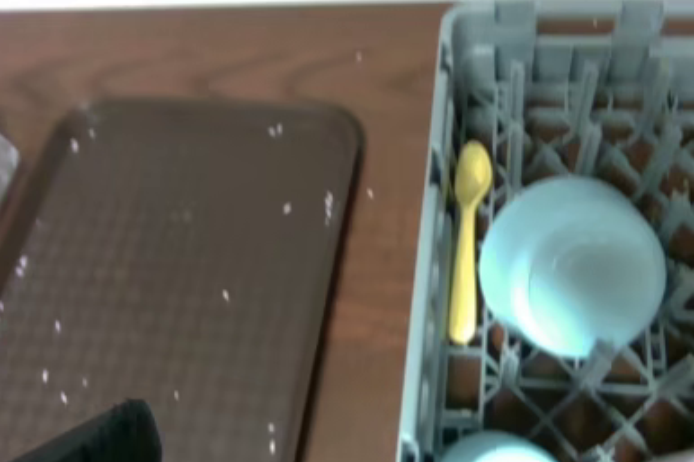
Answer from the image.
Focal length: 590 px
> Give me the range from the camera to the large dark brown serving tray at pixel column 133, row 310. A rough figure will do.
47 cm
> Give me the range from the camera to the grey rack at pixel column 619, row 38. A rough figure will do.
46 cm
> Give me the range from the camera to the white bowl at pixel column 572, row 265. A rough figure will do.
34 cm
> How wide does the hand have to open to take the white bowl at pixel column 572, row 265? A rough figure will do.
11 cm
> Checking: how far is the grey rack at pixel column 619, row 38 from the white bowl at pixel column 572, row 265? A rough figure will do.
21 cm
